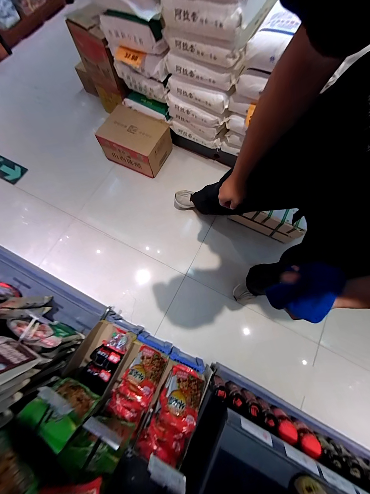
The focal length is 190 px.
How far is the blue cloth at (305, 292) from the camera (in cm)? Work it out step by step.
Endpoints: (267, 288), (324, 318)
Actual span ~ 14.5 cm
Span in pixels = sqrt((324 - 267)**2 + (318 - 288)**2) = 64 px
Depth = focal length * actual span / span in pixels = 190 * 14.5 / 64 = 43.0 cm
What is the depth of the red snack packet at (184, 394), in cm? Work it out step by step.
Endpoints: (188, 366), (173, 426)
Actual span ~ 24.1 cm
Span in pixels = sqrt((188 - 173)**2 + (426 - 366)**2) = 62 px
Depth = focal length * actual span / span in pixels = 190 * 24.1 / 62 = 73.9 cm
